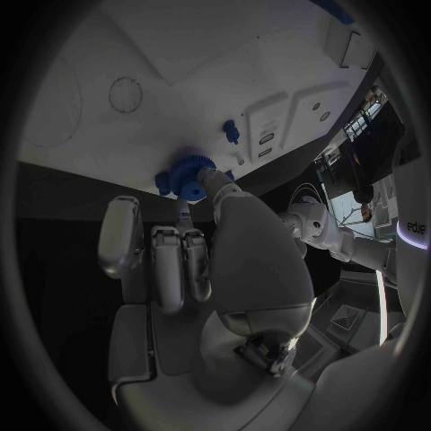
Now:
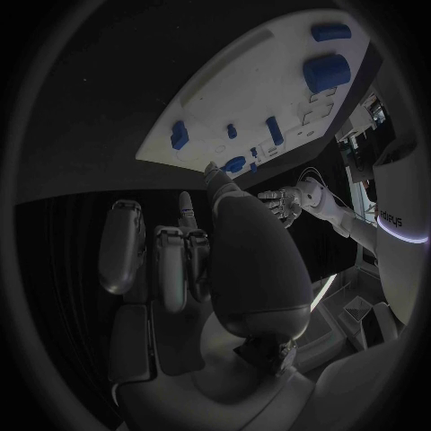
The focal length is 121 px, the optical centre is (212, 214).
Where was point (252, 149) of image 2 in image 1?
[228, 123]
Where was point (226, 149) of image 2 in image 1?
[151, 104]
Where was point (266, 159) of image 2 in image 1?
[248, 167]
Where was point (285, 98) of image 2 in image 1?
out of view
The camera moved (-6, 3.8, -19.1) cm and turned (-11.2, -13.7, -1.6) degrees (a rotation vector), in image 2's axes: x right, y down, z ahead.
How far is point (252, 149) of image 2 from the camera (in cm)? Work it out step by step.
Match in image 1: (228, 123)
Lens distortion: too large to triangulate
Depth ~ 27.9 cm
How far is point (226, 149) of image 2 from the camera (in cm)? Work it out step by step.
Match in image 1: (151, 104)
Lens distortion: too large to triangulate
Depth ~ 25.4 cm
